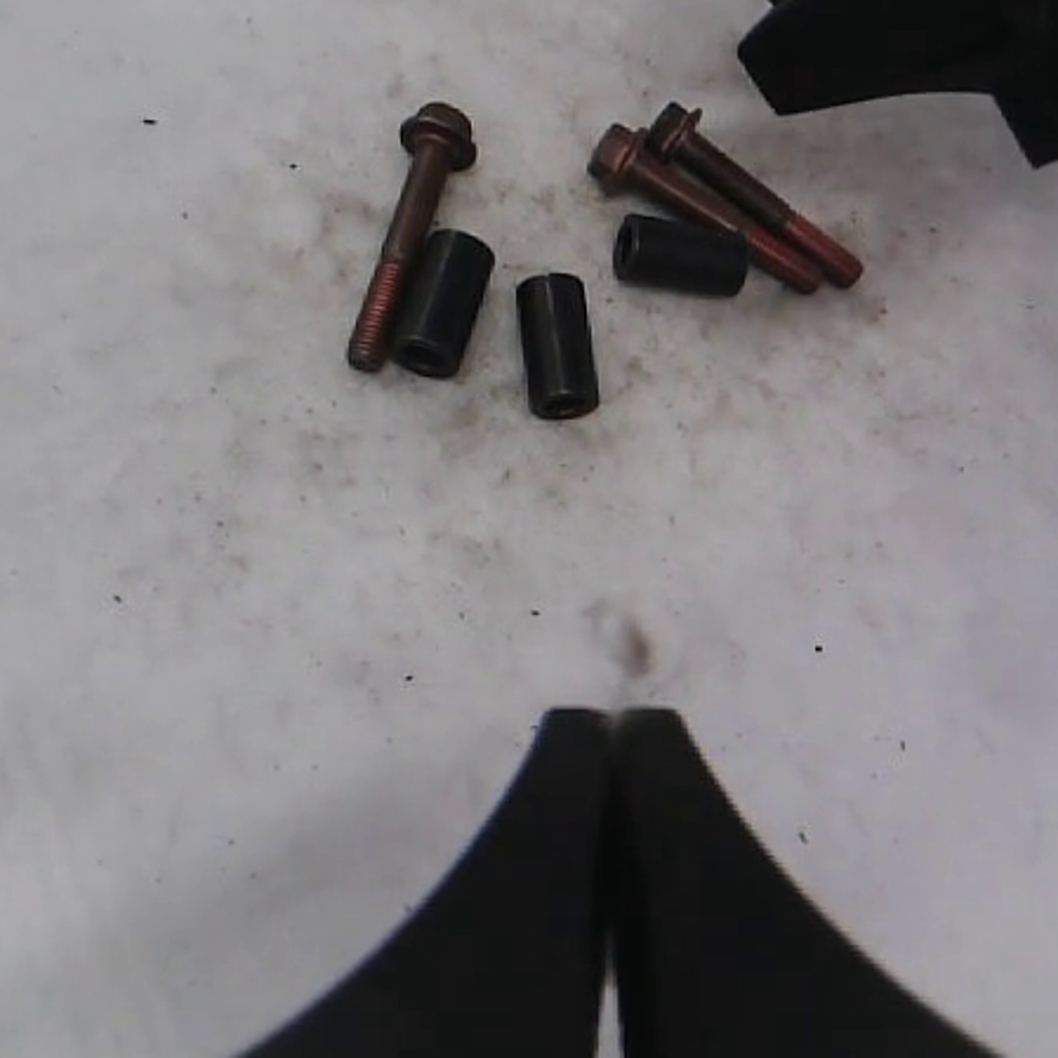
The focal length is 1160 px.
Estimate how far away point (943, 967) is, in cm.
27.6
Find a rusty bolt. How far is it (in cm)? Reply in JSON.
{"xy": [620, 161], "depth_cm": 32.1}
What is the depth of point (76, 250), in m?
0.27
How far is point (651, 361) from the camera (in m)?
0.31
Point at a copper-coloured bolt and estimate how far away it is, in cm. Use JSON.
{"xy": [672, 137], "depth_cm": 32.7}
